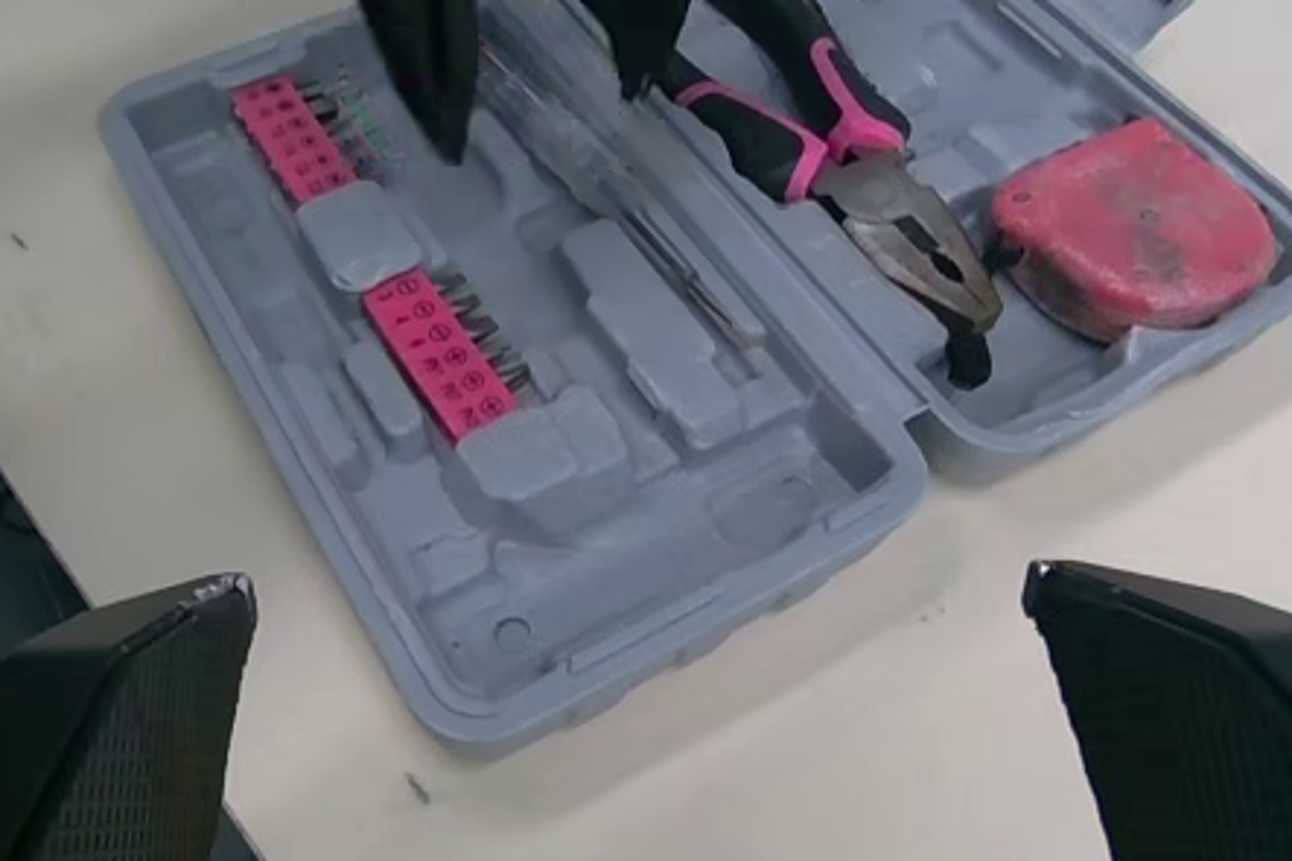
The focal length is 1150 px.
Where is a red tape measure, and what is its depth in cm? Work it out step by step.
Pixel: (1124, 223)
Edges: (1018, 290), (1240, 186)
Apparent size = √((1240 − 1018)² + (290 − 186)²) = 245 px
Physical size ≈ 6.1 cm
Depth = focal length × physical size / apparent size = 1150 × 6.1 / 245 = 28.6 cm
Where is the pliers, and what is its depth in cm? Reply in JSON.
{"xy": [818, 100], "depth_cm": 30.4}
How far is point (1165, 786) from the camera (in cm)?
8.1
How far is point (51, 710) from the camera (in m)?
0.070
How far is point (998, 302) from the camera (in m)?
0.270
